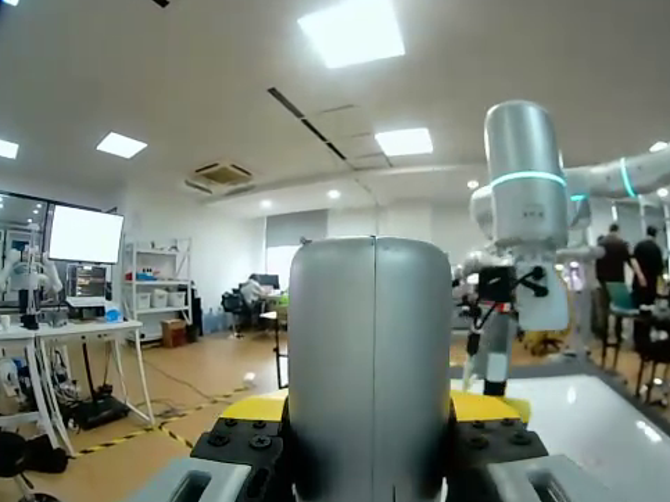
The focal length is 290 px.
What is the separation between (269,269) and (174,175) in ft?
8.95

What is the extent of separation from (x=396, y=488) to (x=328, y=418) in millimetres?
30

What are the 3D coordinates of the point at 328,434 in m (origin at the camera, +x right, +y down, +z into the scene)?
(-0.003, 0.049, 0.069)

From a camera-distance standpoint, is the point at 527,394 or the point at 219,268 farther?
the point at 219,268

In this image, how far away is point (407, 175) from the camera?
4.10 meters

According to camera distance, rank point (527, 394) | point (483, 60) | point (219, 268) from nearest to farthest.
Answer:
1. point (527, 394)
2. point (483, 60)
3. point (219, 268)

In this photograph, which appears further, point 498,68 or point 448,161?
point 448,161

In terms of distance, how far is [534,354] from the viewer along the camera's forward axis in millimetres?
2920

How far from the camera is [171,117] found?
2.43 metres

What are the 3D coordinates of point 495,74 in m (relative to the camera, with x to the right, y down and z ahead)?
(1.251, -1.492, 1.826)

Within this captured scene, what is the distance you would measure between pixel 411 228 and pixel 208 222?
3707mm

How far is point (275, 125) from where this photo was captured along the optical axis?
289.4cm

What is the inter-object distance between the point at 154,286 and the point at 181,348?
114.0cm

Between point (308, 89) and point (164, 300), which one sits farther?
point (164, 300)

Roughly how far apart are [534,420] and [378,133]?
316.6 cm

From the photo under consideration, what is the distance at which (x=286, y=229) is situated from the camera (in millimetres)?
5822

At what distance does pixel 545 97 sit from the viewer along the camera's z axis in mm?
1925

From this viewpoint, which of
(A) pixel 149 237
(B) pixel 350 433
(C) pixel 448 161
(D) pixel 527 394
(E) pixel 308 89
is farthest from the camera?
(A) pixel 149 237

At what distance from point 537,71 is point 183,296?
5465mm

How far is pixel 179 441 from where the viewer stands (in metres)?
1.38

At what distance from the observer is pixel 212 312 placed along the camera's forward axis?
5035 mm

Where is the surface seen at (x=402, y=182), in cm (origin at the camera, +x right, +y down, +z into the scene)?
(103.3, -107.6, 439.2)

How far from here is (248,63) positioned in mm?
1863
